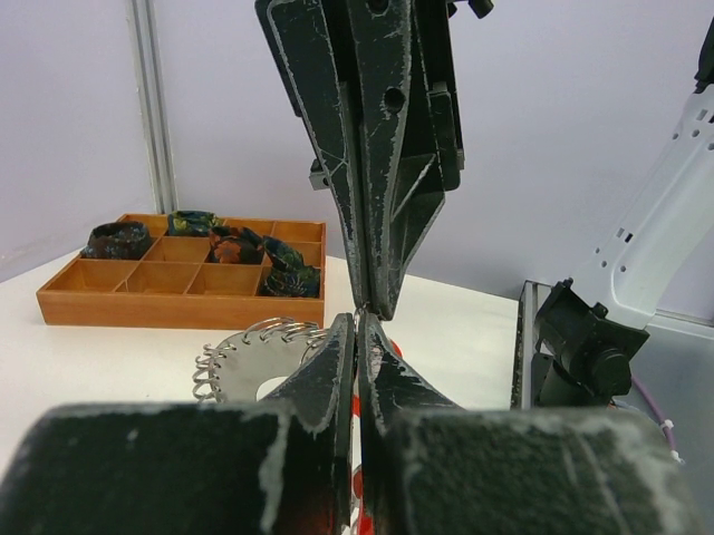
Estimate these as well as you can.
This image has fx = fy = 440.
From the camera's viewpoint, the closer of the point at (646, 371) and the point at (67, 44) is the point at (646, 371).
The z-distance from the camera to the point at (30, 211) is 0.656 metres.
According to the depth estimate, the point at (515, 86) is 0.629 metres from the camera.
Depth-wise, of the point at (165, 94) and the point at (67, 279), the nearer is the point at (67, 279).
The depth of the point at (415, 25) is 0.163 metres.
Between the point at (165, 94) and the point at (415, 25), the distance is 0.796 metres.
